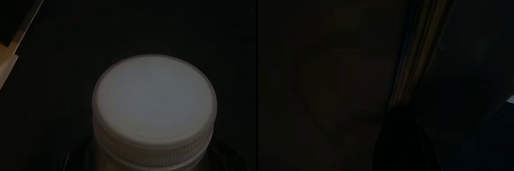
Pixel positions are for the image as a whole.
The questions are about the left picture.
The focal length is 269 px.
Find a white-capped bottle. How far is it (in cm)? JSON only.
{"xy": [153, 123], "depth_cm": 6.8}
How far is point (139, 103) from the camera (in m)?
0.07
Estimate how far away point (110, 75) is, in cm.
8.1
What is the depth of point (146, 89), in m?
0.08
